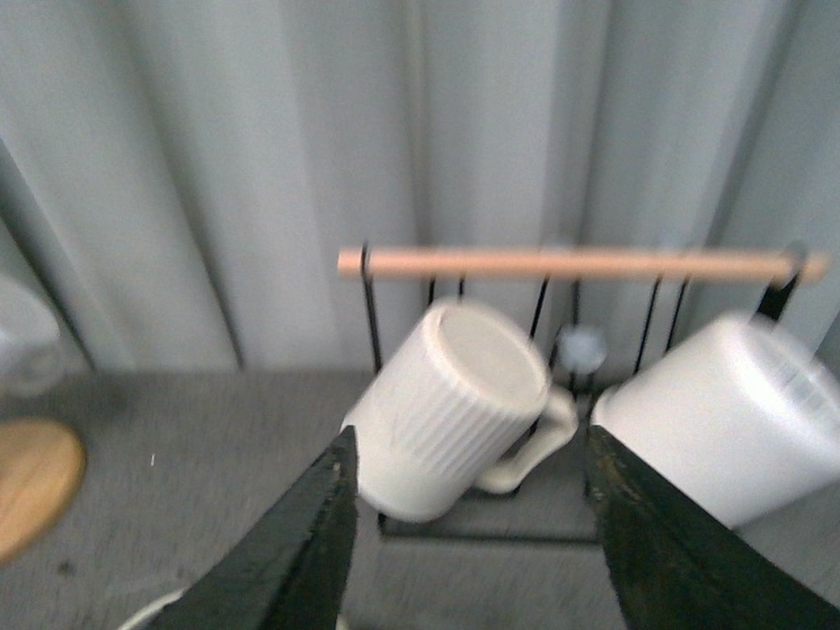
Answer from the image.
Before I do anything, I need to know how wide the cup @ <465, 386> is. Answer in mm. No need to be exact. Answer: 120
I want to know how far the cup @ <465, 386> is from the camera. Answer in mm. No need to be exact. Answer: 228
